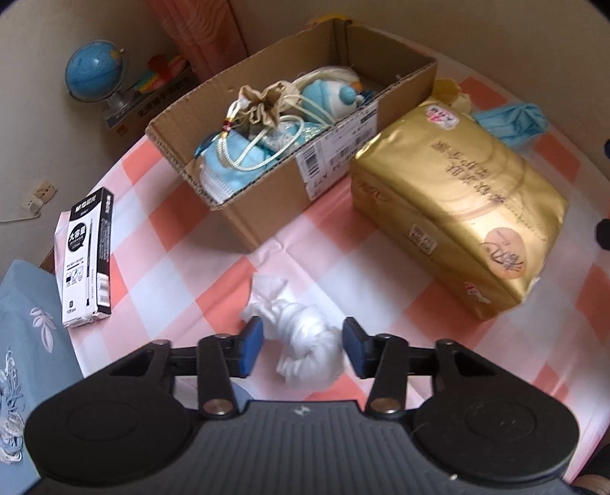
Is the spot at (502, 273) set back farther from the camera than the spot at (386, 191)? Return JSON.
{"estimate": false}

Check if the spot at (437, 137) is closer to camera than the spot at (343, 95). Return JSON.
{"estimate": true}

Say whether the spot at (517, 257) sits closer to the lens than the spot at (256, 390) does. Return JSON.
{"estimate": true}

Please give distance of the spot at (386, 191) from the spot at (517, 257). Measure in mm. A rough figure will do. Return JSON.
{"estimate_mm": 86}

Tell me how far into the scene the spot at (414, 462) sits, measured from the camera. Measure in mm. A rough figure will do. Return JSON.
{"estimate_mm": 39}

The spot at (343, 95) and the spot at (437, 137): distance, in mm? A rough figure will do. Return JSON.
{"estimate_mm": 93}

